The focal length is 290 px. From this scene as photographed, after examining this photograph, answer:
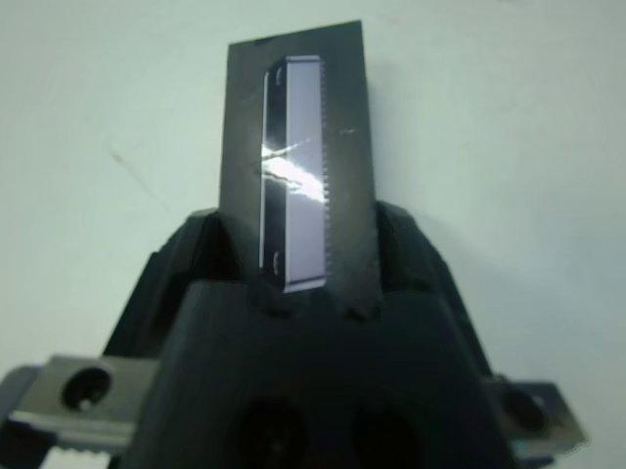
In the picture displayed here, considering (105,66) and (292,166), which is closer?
(292,166)

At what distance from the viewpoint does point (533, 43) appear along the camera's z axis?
13.2 centimetres

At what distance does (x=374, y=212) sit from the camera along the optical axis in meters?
0.09

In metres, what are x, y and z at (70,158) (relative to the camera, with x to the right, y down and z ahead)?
(-0.123, -0.042, 0.157)

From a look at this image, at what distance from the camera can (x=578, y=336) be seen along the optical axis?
11.0 cm

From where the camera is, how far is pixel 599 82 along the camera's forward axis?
12.5cm

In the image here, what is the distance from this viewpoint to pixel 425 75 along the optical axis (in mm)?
137

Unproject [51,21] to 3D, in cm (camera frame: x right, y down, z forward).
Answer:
(-15.7, -13.8, 17.8)

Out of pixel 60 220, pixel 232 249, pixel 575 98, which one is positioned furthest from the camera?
pixel 60 220

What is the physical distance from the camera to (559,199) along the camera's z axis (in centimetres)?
11.9

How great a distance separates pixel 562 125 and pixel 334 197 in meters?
0.11

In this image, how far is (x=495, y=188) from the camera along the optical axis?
12.4 cm

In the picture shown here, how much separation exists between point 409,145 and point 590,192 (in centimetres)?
7.7

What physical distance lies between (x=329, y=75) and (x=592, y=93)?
0.404 feet

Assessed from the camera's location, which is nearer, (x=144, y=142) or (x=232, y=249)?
(x=232, y=249)

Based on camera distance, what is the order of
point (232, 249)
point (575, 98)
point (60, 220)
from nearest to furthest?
1. point (232, 249)
2. point (575, 98)
3. point (60, 220)

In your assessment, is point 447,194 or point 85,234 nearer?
point 447,194

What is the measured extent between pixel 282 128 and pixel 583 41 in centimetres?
15.2

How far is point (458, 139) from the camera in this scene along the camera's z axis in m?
0.13

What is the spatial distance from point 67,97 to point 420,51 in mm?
195

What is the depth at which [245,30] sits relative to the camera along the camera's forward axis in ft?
0.51

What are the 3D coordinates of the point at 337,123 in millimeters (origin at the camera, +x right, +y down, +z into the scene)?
(15, -39, 101)
